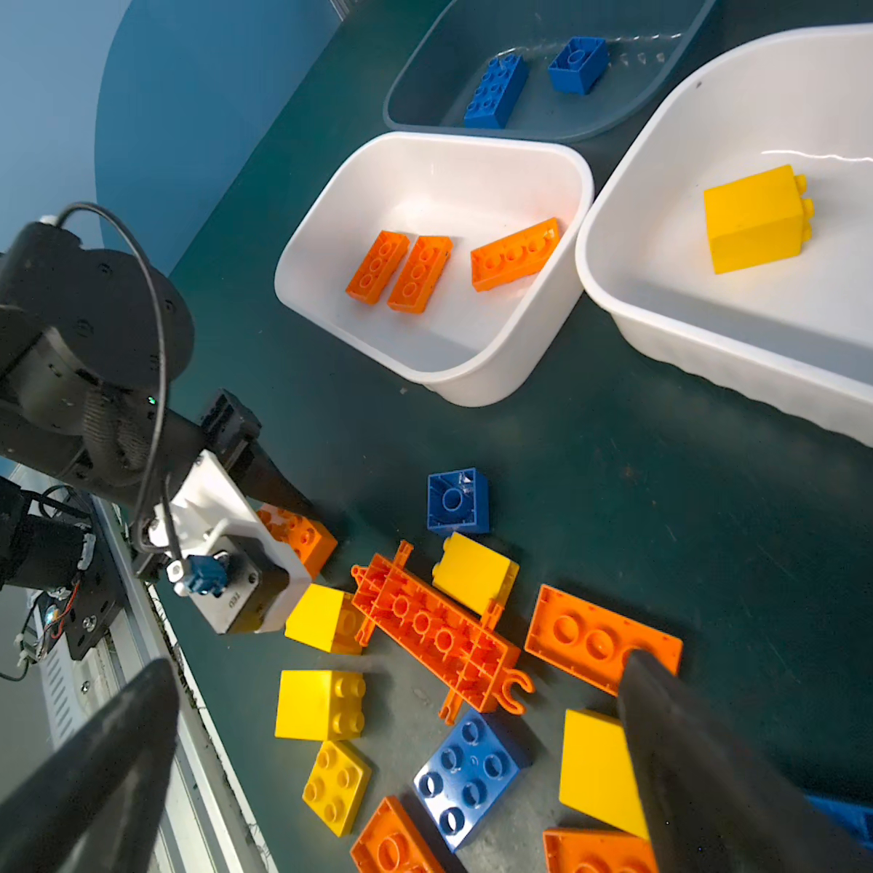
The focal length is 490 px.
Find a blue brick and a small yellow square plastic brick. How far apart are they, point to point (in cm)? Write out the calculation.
Blue brick: at (479, 762), depth ≈ 23.1 cm
Small yellow square plastic brick: at (595, 771), depth ≈ 19.8 cm
Difference in the image plane ≈ 4.5 cm
Depth difference = 23.1 - 19.8 = 3.3 cm
Distance = √(difference in the image plane² + depth difference²) = √(4.5² + 3.3²) = 5.6 cm
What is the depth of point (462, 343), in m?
0.360
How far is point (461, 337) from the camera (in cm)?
36.4
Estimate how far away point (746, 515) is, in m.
0.229
